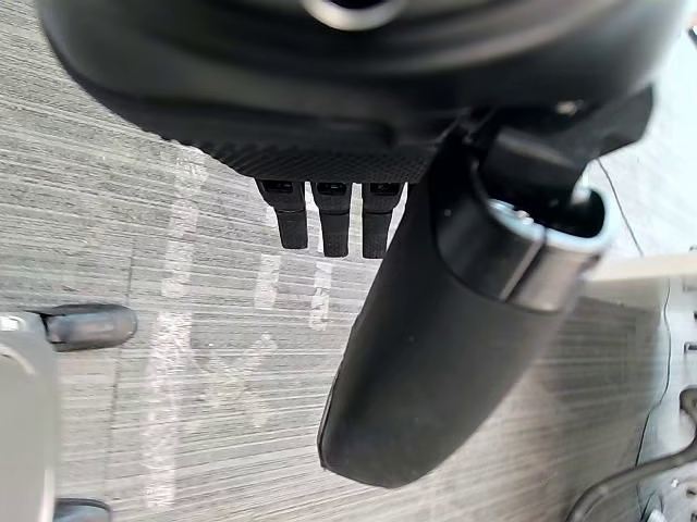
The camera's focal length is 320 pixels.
[request] Is it more than 2 m from the camera to pixel (582, 374)?
[reply] No
[request] Which is closer to the camera if you compare pixel (482, 486) and pixel (96, 162)?
[reply] Pixel (96, 162)
[request] From where this photo was taken, how far away is pixel (524, 484) (m)?
[reply] 0.951 m
[request] What is the distance between the camera and pixel (221, 176) (m)?
[reply] 0.600 m
[request] Determine the distance from pixel (582, 374) to pixel (303, 500). (in m)
[reply] 1.029 m
[request] Which is farther away in this picture, pixel (303, 500) or pixel (60, 318)?
[reply] Pixel (303, 500)
[request] Estimate the distance that separates pixel (524, 484) and pixel (60, 318). (in m)
[reply] 1.167 m
